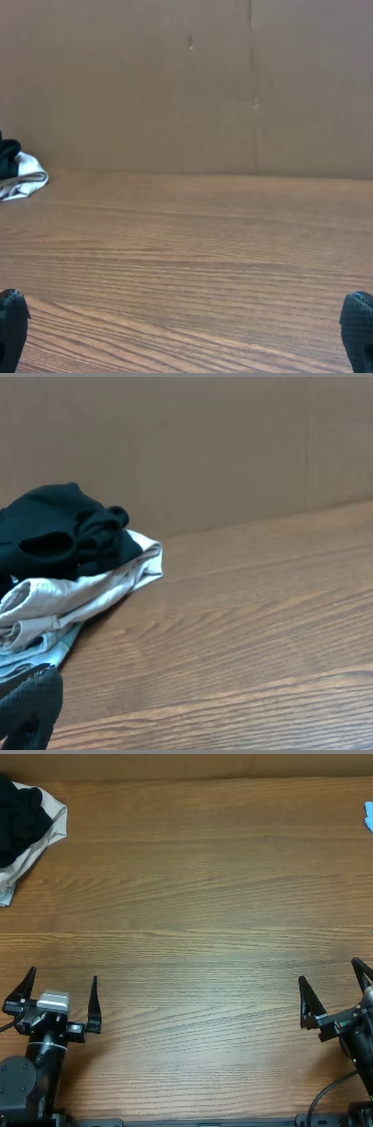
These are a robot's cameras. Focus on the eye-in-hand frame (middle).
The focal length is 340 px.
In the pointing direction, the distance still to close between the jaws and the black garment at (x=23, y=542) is 8.8in.
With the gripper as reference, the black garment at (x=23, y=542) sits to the left.
